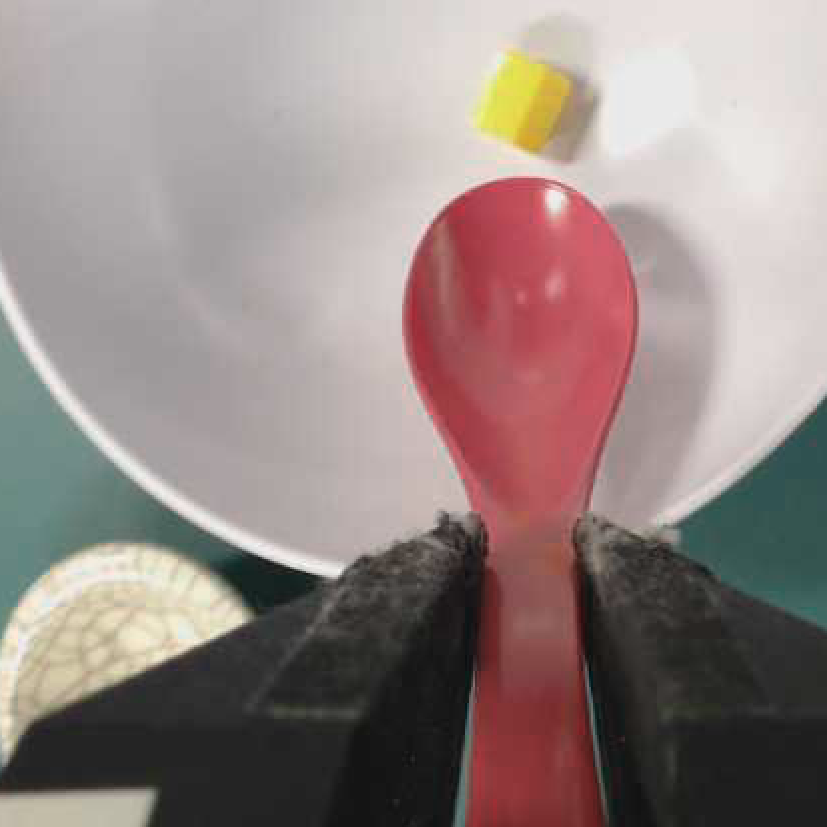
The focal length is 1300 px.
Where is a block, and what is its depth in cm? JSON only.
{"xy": [524, 100], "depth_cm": 22.7}
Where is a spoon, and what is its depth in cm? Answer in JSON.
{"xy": [522, 360], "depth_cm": 19.1}
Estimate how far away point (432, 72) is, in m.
0.24
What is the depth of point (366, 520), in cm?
21.1
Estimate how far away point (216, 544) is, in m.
0.28
